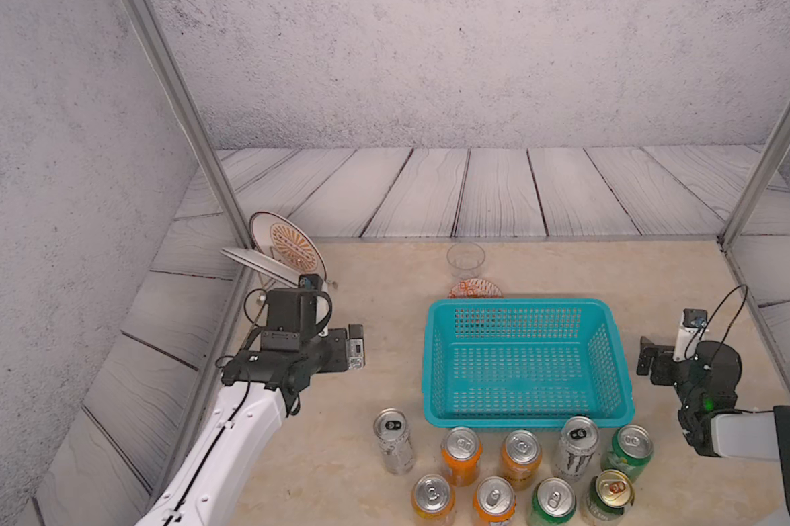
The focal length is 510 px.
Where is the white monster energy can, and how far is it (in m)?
(576, 450), 0.759 m
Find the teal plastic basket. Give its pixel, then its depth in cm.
(499, 364), 102.0 cm
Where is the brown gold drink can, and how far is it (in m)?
(610, 494), 0.745 m
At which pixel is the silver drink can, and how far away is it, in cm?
(393, 431), 78.0 cm
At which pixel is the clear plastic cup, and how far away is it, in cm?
(465, 260), 115.9 cm
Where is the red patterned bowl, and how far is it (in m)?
(466, 288), 1.088 m
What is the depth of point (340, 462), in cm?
88.4
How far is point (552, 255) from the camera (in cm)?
121.1
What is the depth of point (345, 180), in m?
1.13
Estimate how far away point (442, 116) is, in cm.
102.6
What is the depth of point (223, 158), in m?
1.09
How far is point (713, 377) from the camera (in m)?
0.72
